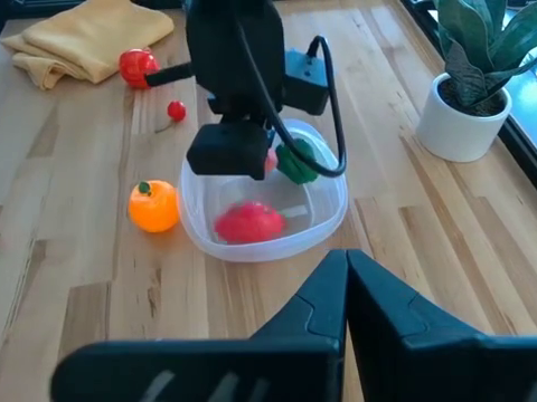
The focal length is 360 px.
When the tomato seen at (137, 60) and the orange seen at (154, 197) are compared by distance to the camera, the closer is the orange.
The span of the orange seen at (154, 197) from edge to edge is 48 mm.
